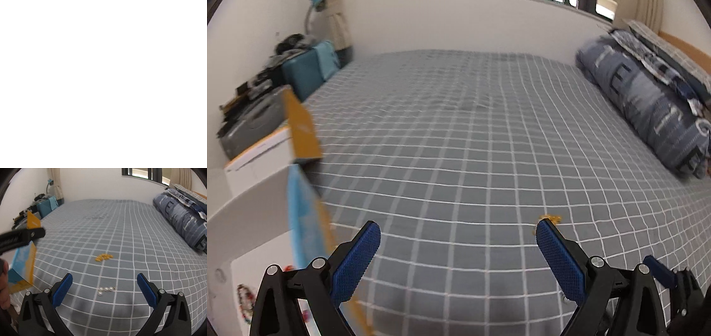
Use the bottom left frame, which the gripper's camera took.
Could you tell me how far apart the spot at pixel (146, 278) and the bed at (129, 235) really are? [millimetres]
244 millimeters
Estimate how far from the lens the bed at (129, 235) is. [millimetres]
392 millimeters
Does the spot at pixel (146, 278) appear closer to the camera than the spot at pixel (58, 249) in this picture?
yes
